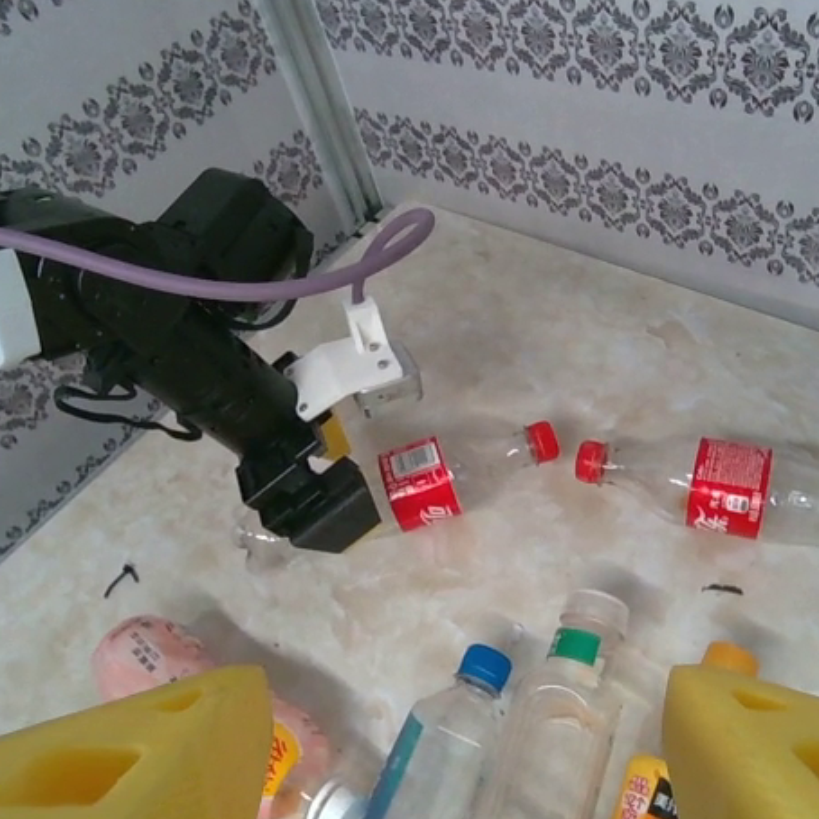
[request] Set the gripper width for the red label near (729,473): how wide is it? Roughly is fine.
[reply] about 4 cm
